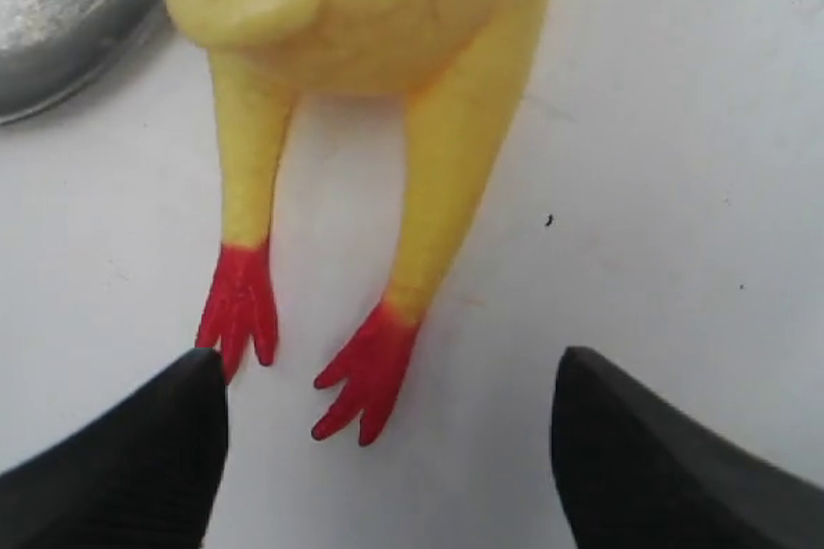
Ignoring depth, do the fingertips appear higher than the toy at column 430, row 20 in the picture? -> no
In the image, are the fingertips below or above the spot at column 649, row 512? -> above
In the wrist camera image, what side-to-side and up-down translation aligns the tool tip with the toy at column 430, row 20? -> right 0.9 cm / up 6.7 cm
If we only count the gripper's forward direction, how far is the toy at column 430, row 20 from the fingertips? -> 3.7 cm
